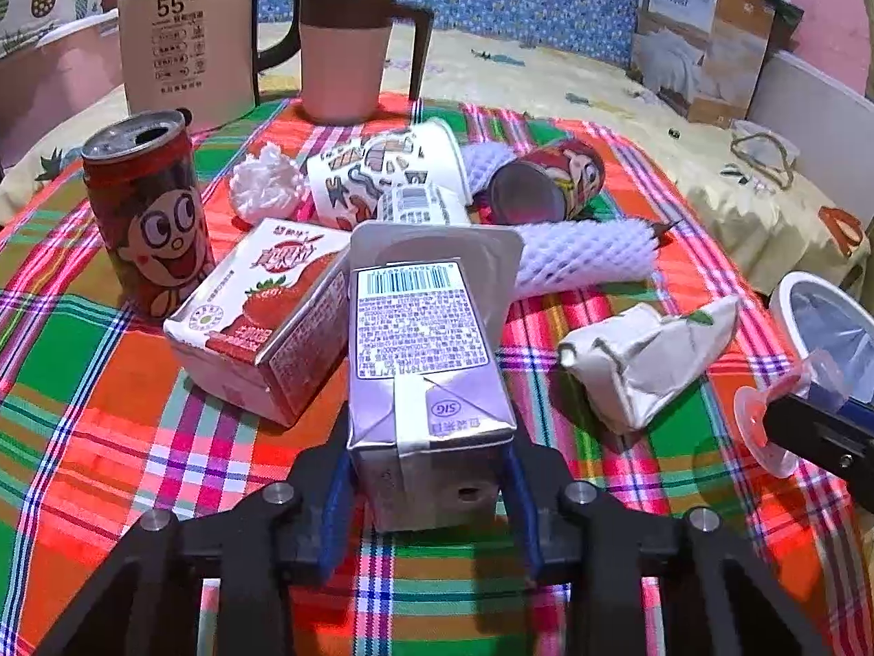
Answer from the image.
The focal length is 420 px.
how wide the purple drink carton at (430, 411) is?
3.5 cm
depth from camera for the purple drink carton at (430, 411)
8.9 cm
